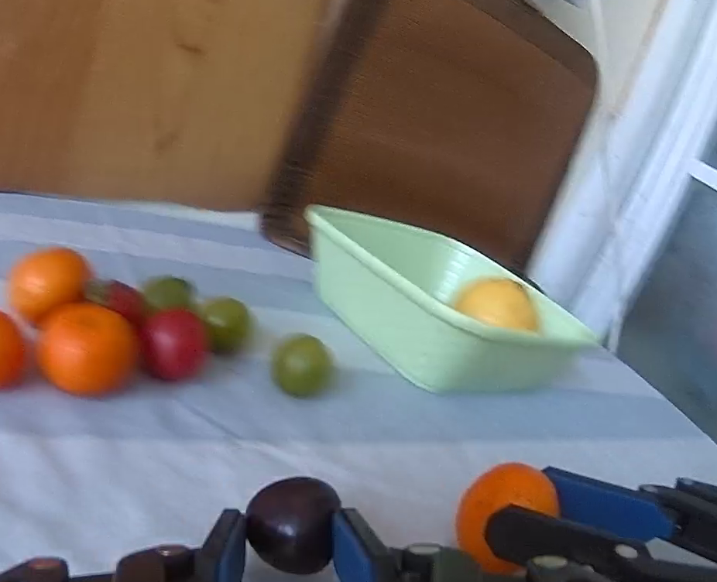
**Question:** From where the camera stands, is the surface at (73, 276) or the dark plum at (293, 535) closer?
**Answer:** the dark plum at (293, 535)

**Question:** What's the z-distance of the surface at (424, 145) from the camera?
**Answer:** about 22.3 inches

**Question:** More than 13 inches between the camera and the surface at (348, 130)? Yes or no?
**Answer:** yes

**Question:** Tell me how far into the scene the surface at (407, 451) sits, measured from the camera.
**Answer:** about 10.2 inches

